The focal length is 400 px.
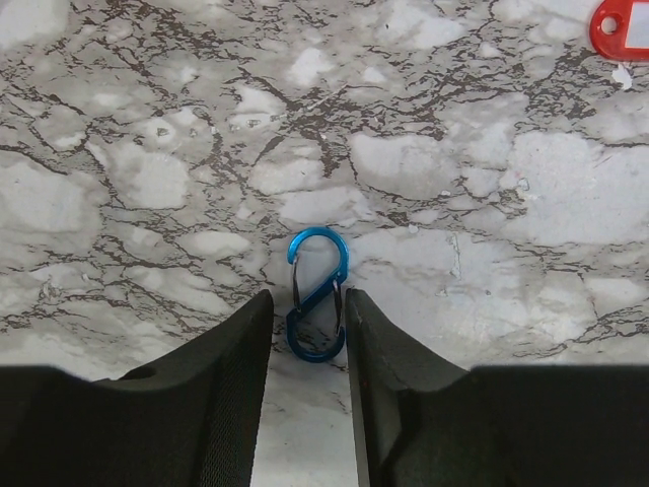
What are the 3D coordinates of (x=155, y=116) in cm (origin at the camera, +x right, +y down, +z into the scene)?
(-6.3, -4.8, 14.4)

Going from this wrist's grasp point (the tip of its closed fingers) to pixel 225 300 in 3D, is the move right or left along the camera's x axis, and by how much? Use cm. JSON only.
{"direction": "left", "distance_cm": 3.2}

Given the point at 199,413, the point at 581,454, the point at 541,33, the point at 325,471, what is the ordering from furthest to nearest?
the point at 325,471 > the point at 541,33 > the point at 199,413 > the point at 581,454

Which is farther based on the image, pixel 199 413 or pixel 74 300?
pixel 74 300

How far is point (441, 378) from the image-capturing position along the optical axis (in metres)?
0.07

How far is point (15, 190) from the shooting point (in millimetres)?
148

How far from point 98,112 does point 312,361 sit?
4.84 inches

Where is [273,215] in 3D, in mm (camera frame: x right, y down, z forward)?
(-20, -12, 149)

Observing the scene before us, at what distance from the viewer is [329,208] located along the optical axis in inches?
5.84

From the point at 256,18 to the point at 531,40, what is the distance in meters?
0.10

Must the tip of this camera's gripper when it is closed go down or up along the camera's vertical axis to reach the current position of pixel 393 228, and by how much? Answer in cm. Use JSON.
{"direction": "up", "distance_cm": 2.6}

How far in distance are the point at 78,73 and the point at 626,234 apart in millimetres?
211

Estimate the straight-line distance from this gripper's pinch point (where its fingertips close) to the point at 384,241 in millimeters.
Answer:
35

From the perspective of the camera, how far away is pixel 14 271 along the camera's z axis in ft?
0.50

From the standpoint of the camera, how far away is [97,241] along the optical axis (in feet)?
0.49

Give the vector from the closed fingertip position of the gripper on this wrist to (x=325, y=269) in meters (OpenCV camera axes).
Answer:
(0.006, -0.011, 0.002)

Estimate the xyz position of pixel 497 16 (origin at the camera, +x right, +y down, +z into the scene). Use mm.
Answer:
(59, -82, 138)

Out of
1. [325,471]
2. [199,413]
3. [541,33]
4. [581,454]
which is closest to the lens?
[581,454]

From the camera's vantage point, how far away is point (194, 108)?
0.14 m

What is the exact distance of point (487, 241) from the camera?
149 mm

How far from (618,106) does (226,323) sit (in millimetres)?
154

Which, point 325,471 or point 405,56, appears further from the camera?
point 325,471

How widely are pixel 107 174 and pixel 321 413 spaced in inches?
4.88

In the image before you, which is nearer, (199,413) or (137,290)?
(199,413)

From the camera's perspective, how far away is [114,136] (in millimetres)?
145

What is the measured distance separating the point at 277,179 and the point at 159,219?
4.7 centimetres

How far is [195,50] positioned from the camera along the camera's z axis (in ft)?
0.46
